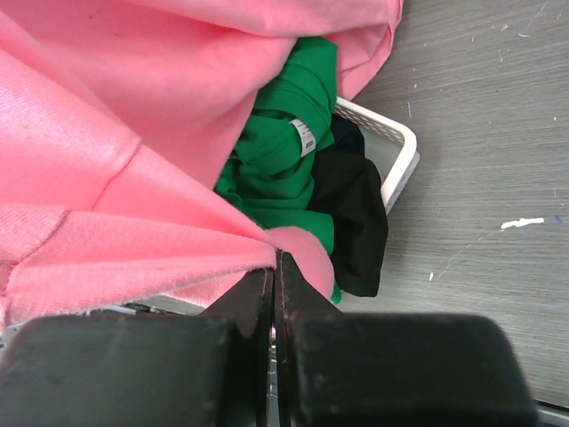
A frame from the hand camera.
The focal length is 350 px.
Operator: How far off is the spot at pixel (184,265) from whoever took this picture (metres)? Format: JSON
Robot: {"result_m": 0.112}
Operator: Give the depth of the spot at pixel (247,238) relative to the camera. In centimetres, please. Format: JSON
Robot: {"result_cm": 12.8}
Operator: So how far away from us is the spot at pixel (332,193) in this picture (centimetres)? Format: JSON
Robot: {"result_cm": 29.9}
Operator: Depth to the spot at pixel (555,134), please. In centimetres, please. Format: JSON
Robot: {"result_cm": 29.3}
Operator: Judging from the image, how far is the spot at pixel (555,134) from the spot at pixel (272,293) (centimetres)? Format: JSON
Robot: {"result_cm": 31.8}
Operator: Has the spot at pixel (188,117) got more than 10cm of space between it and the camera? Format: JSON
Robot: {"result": true}
